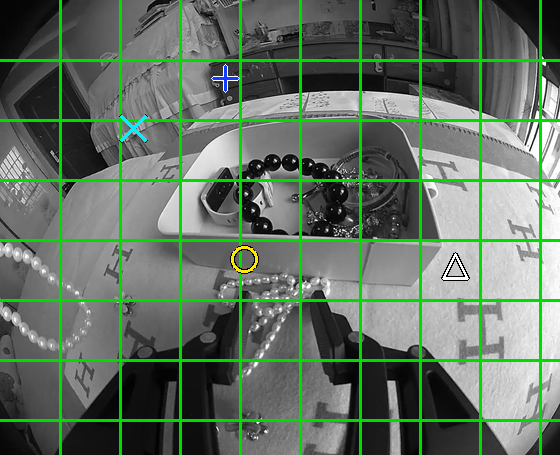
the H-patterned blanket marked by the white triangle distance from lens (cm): 11.3
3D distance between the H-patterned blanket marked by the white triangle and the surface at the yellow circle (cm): 14.8
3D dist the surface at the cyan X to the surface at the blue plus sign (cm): 77.4
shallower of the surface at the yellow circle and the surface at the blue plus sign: surface at the yellow circle
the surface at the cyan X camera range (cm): 107.0
